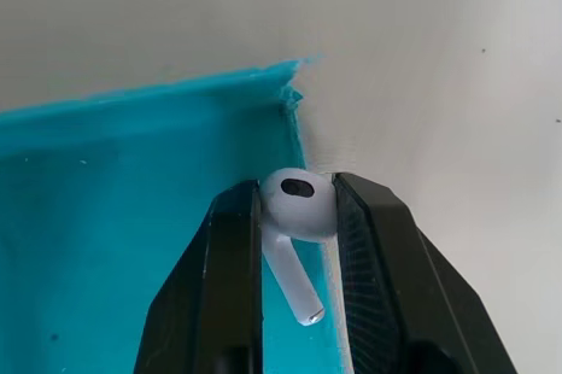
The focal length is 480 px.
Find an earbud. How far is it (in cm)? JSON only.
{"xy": [293, 210], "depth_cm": 9.5}
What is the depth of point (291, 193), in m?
0.098
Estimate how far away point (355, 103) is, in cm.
11.8
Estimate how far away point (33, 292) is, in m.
0.120
